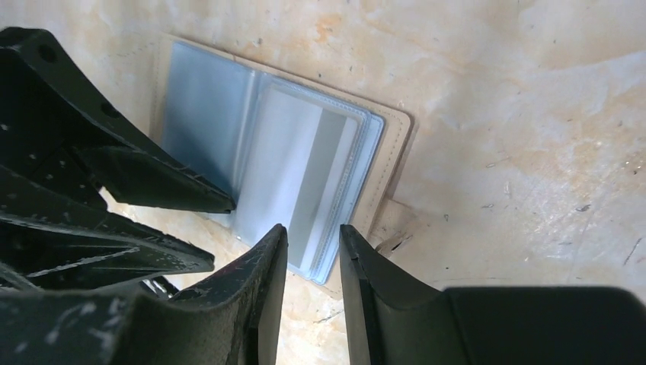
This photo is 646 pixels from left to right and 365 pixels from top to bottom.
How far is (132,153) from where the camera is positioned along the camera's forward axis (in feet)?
0.545

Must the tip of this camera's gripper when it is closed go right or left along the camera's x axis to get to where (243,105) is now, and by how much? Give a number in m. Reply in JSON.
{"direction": "left", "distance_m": 0.041}

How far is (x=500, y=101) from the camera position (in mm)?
130

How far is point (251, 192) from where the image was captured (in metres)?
0.192

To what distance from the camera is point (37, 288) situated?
15.5 cm

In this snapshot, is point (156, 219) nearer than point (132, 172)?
No

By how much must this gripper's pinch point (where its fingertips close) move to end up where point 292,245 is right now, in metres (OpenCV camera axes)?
(-0.013, 0.014, 0.037)

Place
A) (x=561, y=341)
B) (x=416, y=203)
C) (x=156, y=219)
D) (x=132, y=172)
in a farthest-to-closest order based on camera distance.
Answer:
(x=156, y=219) > (x=132, y=172) > (x=416, y=203) > (x=561, y=341)

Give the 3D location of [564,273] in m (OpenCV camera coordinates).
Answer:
(0.097, 0.036, 0.131)

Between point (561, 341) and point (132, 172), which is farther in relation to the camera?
point (132, 172)

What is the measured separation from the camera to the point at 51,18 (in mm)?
255

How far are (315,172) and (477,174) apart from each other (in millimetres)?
77

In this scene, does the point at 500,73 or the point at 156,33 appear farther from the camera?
the point at 156,33

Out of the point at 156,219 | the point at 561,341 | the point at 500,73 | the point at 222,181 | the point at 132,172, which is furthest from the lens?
the point at 156,219

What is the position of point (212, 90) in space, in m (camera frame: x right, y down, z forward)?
(-0.064, -0.055, 0.192)

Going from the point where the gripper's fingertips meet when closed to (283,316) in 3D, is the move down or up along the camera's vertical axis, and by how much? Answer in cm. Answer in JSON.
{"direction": "down", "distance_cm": 6.2}

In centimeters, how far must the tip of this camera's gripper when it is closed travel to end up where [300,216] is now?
3.3

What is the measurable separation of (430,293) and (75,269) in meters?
0.177

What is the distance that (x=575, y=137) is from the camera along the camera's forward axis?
0.398 ft

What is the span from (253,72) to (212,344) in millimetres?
154

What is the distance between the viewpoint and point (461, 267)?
0.149 metres

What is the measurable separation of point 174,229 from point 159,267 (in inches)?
2.86

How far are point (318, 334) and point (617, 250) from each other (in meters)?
0.148

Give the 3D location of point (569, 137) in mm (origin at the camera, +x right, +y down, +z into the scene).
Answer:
(92, -18, 122)

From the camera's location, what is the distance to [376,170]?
0.521 ft

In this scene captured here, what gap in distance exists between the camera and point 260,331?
8.2 cm

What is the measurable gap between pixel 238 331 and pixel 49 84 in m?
0.150
